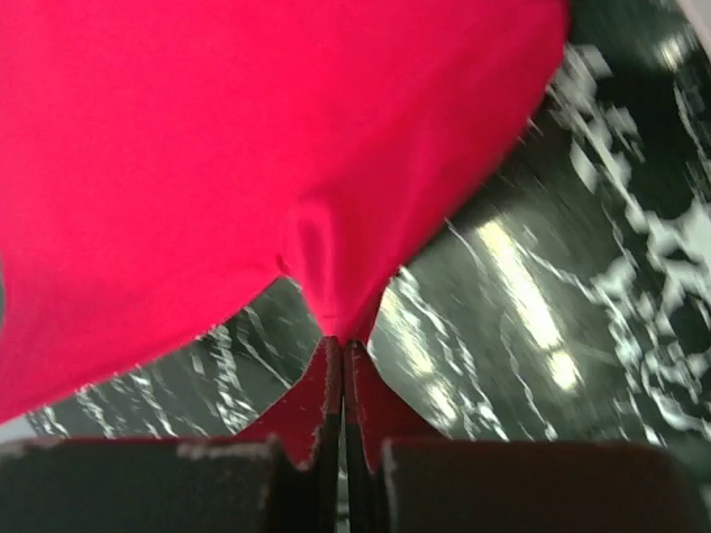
Any cloth in view? Yes
